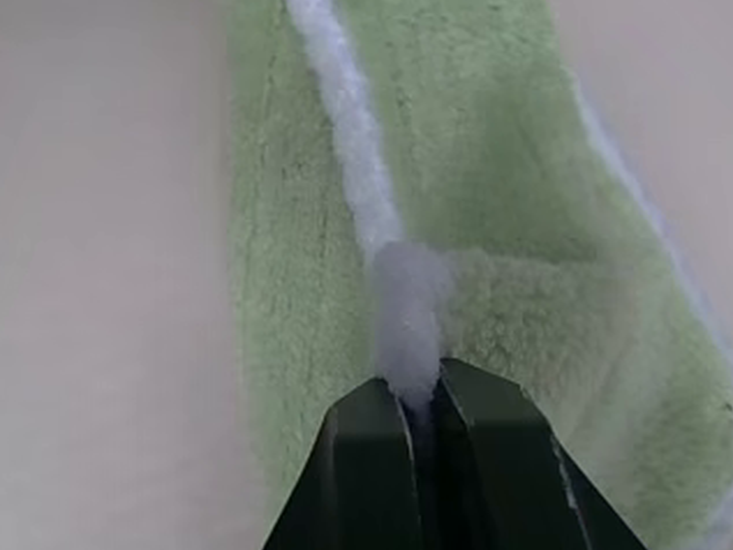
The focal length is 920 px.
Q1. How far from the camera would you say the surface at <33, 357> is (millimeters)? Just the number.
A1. 163

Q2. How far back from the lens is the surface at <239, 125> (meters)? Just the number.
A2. 0.18

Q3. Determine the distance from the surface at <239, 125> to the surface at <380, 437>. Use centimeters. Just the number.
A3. 12

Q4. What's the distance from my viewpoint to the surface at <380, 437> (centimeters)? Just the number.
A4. 7

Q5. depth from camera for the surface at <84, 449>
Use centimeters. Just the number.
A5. 16

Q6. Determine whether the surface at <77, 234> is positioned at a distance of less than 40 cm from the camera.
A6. Yes.

